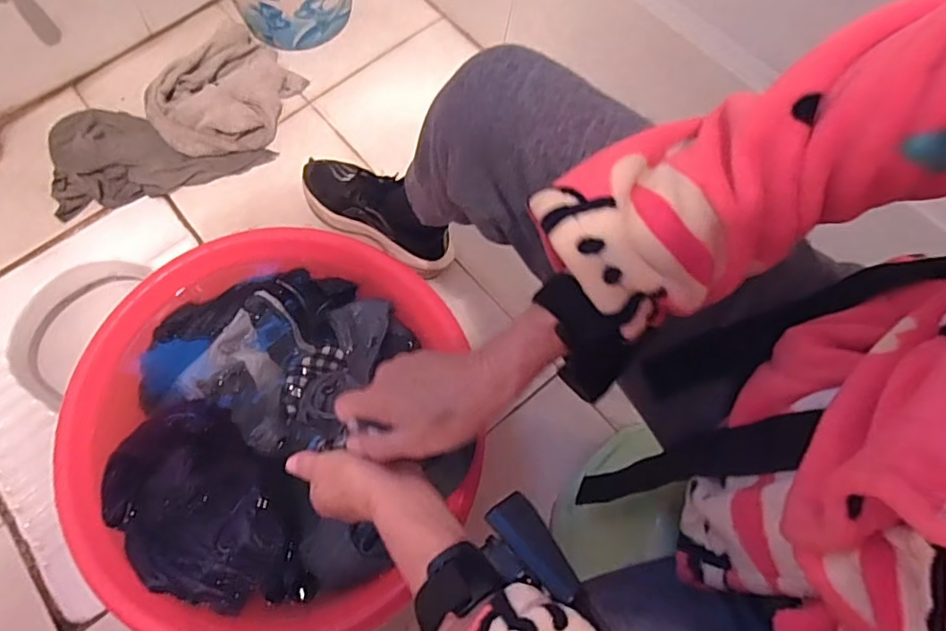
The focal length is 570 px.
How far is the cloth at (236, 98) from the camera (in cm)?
97.8
